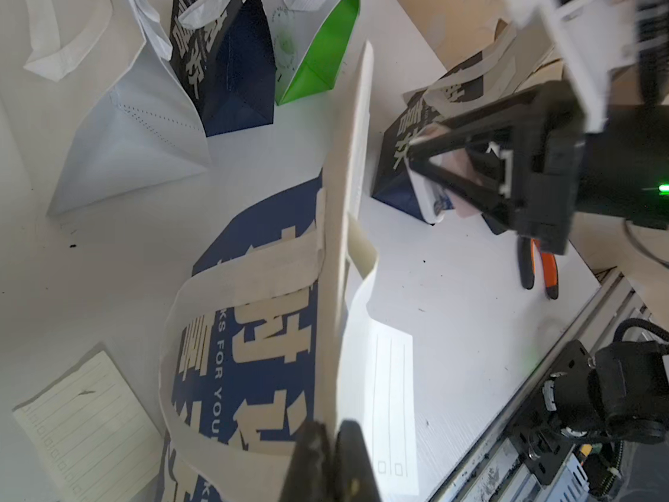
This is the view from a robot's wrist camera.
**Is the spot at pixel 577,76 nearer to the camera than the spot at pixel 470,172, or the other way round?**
The spot at pixel 577,76.

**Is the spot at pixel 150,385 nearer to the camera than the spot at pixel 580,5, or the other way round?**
The spot at pixel 580,5.

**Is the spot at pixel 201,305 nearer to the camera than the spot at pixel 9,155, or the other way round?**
The spot at pixel 201,305.

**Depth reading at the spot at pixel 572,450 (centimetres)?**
Approximately 50.4 centimeters.

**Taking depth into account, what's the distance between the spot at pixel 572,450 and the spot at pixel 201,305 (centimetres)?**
Approximately 50.1 centimeters.

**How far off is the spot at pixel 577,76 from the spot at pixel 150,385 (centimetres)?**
Approximately 36.7 centimeters.

